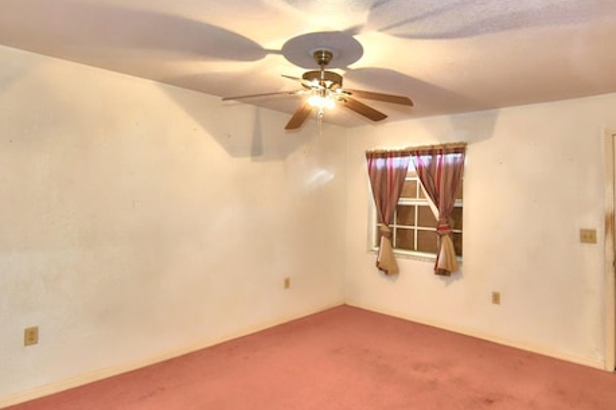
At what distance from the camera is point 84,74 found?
298 centimetres

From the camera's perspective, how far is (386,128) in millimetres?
4494

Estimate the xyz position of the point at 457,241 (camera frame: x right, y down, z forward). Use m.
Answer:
(1.64, 0.39, 3.98)

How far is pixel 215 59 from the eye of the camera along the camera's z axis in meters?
2.63

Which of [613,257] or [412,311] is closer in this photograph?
[613,257]

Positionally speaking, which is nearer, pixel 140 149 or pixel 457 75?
pixel 457 75

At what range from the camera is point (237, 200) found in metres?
3.91

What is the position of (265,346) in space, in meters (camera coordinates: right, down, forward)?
(-0.36, 1.29, 3.68)

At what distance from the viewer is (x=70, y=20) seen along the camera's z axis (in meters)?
2.19

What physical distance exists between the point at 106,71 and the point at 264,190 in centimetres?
173

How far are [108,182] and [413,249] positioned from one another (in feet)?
10.2

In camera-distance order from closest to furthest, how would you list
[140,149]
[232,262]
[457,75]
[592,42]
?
[592,42] → [457,75] → [140,149] → [232,262]

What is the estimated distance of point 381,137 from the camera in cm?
456

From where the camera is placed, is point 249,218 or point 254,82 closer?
point 254,82

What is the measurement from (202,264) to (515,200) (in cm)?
302

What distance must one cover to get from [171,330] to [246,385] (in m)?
0.94

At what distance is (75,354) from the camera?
304cm

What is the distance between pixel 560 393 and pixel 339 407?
5.27 ft

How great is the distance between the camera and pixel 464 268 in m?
3.84

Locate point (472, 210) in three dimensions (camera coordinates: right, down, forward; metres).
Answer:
(1.73, 0.05, 3.78)

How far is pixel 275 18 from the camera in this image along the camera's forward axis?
195 centimetres

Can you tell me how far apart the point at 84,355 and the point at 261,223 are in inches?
69.8

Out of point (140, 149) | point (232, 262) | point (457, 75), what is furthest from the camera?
point (232, 262)
